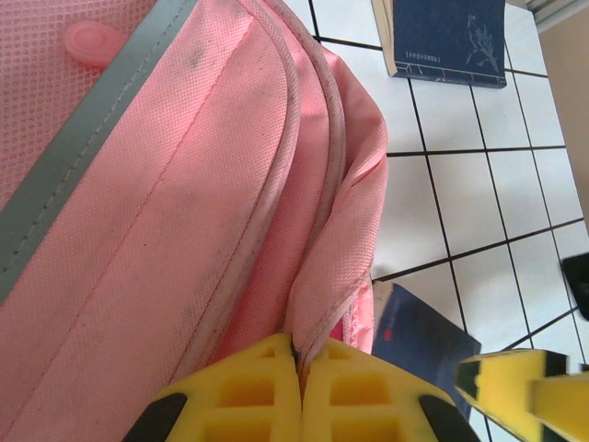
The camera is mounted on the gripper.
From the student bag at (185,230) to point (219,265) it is 1.9 centimeters.
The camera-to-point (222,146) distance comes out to 13.3 centimeters.
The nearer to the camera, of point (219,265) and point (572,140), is point (219,265).
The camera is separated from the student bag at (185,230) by 12.6 centimeters.
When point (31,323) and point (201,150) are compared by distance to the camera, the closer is point (31,323).
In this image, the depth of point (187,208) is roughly 12.9 centimeters.
